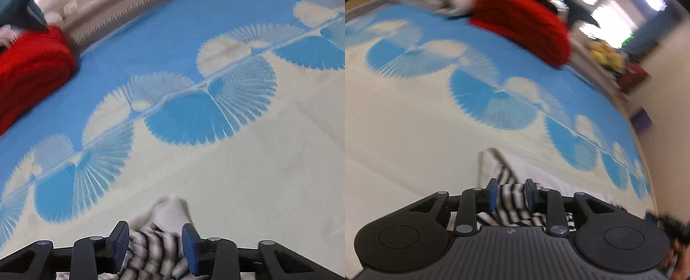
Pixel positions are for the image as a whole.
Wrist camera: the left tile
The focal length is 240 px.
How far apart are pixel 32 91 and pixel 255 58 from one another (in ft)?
2.447

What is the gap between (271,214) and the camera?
24.8cm

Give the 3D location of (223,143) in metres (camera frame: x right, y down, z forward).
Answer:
(0.074, 0.004, 0.345)

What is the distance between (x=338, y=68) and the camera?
1.132 feet

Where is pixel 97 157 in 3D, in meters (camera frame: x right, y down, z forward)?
(-0.142, 0.033, 0.446)

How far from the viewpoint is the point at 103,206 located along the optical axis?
1.177 ft

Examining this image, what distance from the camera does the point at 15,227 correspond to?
422 millimetres

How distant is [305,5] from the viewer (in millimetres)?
522

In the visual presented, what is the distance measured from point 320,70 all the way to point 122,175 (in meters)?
0.394

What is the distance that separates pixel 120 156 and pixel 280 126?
269 millimetres

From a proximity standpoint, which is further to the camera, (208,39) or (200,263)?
(208,39)

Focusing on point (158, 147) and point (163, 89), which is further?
point (163, 89)

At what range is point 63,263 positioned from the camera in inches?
3.02

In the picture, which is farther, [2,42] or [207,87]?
[2,42]

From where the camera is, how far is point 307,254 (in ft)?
0.656

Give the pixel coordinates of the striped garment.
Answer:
(158, 258)

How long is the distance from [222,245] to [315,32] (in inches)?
21.29

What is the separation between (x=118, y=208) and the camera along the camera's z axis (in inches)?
13.52
